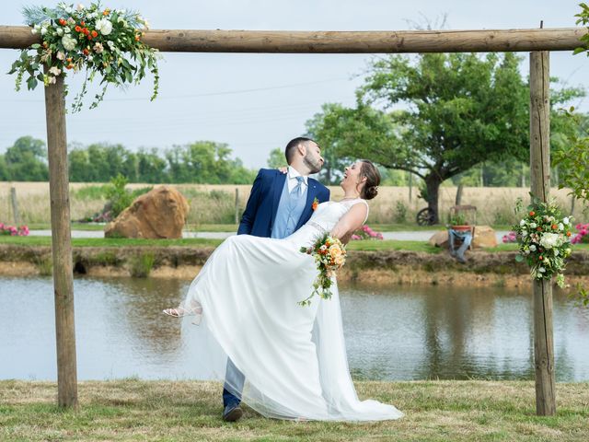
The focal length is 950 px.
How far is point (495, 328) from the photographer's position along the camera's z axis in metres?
14.9

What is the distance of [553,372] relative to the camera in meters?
7.39

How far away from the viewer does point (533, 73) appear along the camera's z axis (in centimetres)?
739

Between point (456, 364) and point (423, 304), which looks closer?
point (456, 364)

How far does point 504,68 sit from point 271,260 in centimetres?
2938

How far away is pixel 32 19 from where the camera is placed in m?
7.32

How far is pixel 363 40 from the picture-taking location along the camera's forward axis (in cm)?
748

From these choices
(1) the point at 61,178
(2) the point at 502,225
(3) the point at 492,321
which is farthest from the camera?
(2) the point at 502,225

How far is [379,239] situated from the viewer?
2397cm

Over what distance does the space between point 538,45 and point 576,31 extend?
11.7 inches

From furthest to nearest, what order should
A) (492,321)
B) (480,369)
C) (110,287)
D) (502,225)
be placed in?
(502,225) → (110,287) → (492,321) → (480,369)

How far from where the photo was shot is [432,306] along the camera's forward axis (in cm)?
1677

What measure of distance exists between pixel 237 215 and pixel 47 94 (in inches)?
961

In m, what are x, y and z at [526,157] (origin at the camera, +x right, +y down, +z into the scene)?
(8.14, -2.21, 33.41)

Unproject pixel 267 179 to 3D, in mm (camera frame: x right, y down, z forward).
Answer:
(-210, -324, 7371)

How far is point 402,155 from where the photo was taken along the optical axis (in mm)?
34500

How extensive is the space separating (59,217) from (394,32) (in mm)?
2968

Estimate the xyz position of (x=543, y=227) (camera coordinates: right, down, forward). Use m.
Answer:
(1.92, 0.05, 7.34)

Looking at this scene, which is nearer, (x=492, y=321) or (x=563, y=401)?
(x=563, y=401)

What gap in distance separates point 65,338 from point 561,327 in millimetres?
9897

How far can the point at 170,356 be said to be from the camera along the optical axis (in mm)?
11969

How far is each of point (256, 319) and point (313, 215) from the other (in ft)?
2.96

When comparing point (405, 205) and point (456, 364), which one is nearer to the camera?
point (456, 364)
